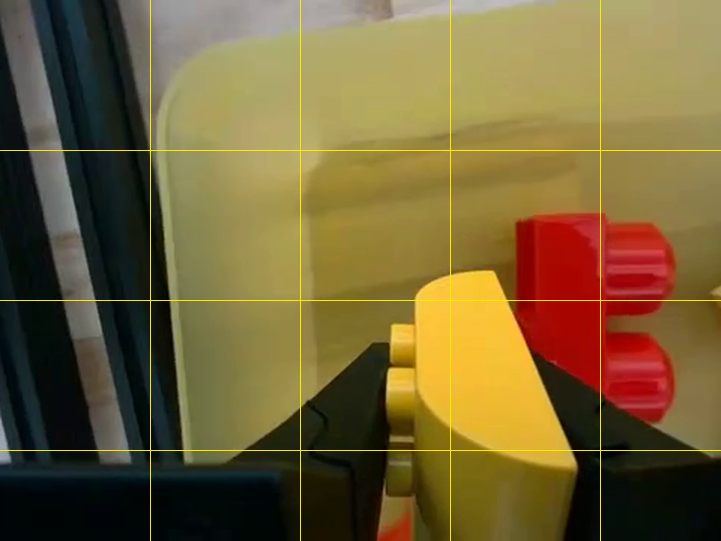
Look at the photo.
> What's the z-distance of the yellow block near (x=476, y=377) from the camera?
0.072m
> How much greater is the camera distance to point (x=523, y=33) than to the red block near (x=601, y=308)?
0.029m
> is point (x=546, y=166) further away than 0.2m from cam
No
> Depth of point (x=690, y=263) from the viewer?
0.143m
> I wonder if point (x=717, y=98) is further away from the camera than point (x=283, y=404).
No
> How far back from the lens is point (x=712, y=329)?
0.142m
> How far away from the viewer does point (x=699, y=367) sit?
0.144m
